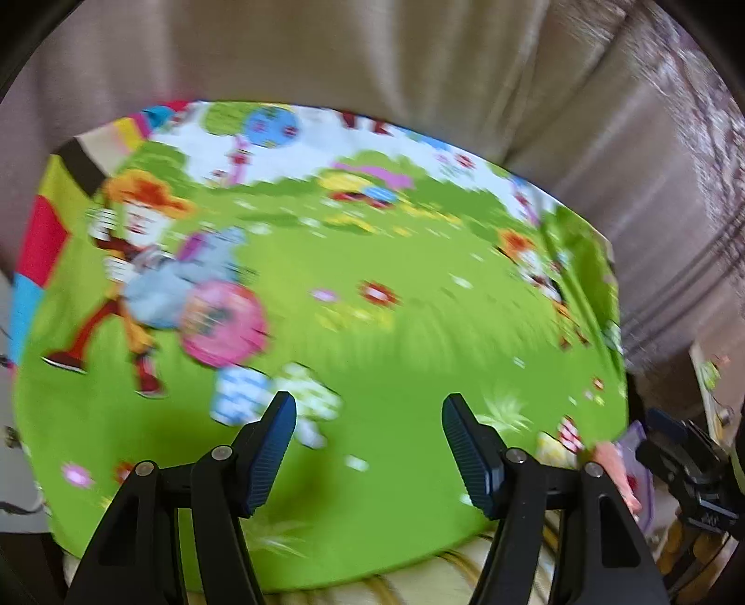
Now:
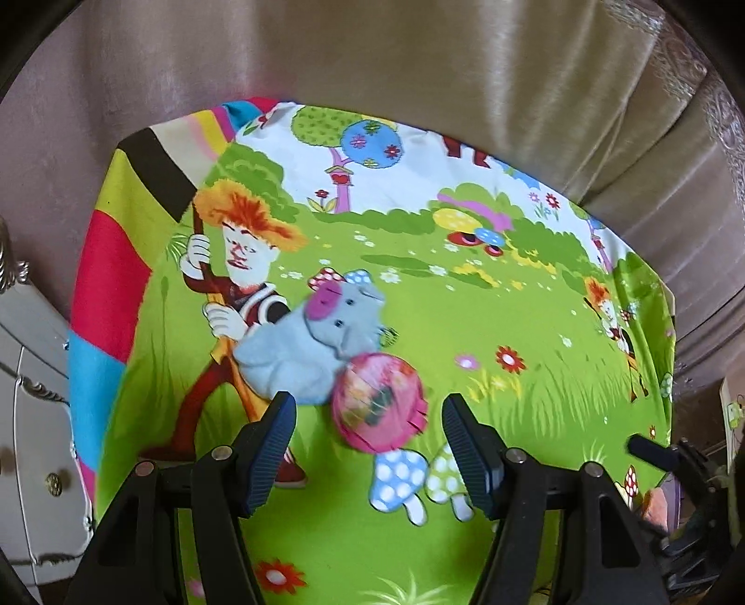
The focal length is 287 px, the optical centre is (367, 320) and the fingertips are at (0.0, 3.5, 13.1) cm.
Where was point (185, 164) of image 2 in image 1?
[103, 160]
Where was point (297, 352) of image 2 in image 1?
[163, 287]
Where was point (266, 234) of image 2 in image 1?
[163, 208]
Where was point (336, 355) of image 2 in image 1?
[193, 288]
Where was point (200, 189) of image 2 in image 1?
[112, 177]
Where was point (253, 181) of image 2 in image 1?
[158, 169]
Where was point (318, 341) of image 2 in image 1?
[181, 278]
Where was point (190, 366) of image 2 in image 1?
[86, 300]
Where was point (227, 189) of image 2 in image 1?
[134, 176]
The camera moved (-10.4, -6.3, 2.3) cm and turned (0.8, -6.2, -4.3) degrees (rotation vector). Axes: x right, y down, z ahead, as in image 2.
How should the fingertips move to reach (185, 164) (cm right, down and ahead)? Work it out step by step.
Match in image 1: (103, 160)
Lens distortion: too large to triangulate
Estimated depth ≈ 17.7 cm
Right of the camera ≈ -15.2 cm
Down from the camera ≈ -13.1 cm
Offset = (right, down, depth) - fingertips = (-15.2, -13.1, 17.7) - (0.0, 3.5, 13.1) = (-15.2, -16.6, 4.6) cm
Between the fingers? no
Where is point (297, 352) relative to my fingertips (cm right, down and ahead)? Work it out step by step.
Match in image 1: (163, 287)
Lens distortion: too large to triangulate
Estimated depth ≈ 20.1 cm
Right of the camera = (x - centre x) * depth / focal length = (297 - 367) * 20.1 / 287 = -4.9 cm
Down from the camera = (y - centre y) * depth / focal length = (352 - 320) * 20.1 / 287 = 2.2 cm
Offset = (right, down, depth) - fingertips = (-4.9, 2.2, 20.1) - (0.0, 3.5, 13.1) = (-4.9, -1.3, 7.0) cm
Between the fingers? no
